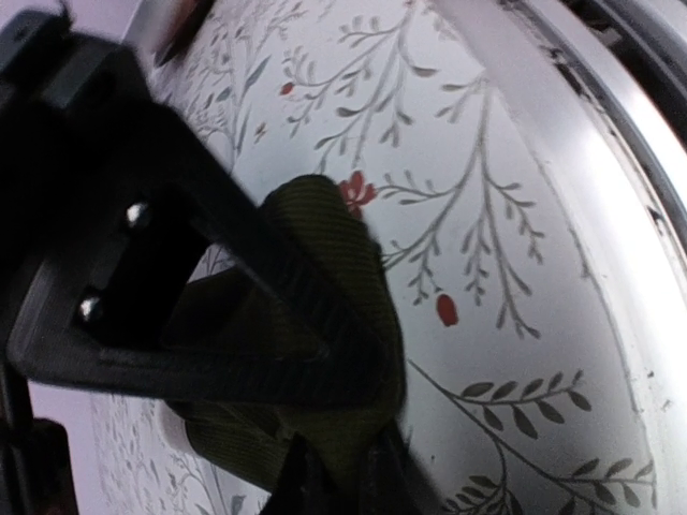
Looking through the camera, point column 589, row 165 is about 2.7 in away.
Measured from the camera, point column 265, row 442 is 4.7 in away.
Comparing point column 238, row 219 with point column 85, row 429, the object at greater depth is point column 85, row 429.
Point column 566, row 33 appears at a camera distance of 3.3 in.
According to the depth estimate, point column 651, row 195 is 2.5 in from the camera.
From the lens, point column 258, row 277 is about 3.0 in away.
